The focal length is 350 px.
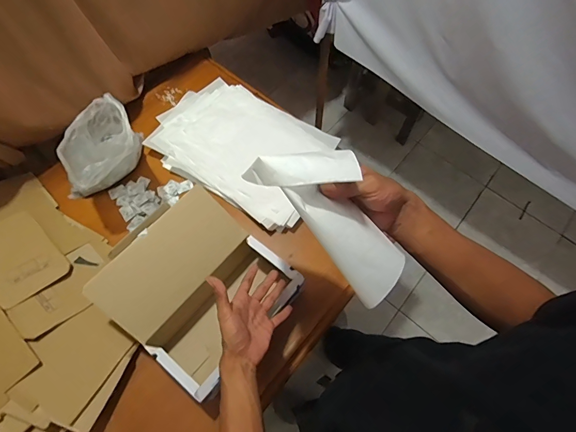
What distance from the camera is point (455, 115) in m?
1.039

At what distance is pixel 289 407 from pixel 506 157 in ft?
3.760

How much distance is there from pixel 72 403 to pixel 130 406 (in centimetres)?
9.9

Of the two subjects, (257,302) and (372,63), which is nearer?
(257,302)

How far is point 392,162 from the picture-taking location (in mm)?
1931

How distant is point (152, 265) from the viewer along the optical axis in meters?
0.646

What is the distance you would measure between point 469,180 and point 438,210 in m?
0.284

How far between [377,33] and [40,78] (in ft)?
2.810

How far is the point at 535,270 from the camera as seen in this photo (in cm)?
154.3

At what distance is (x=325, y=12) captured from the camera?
1041mm

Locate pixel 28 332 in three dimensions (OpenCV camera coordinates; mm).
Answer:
(-485, 217, 665)

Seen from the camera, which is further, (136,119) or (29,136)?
(136,119)

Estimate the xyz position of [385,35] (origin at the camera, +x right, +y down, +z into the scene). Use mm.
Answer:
(281, -519, 1017)

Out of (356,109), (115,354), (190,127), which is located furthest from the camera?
(356,109)

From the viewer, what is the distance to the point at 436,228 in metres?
0.432

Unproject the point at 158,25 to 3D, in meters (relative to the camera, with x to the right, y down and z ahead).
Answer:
(-0.321, -0.473, 0.879)

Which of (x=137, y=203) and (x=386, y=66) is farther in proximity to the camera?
(x=386, y=66)

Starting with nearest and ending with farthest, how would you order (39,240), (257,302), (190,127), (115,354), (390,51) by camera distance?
(257,302) → (115,354) → (39,240) → (190,127) → (390,51)

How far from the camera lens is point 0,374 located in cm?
63.0

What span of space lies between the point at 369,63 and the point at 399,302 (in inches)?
37.15

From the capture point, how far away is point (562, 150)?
2.917 ft

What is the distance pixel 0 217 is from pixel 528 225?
6.261ft

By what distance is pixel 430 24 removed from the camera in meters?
0.913
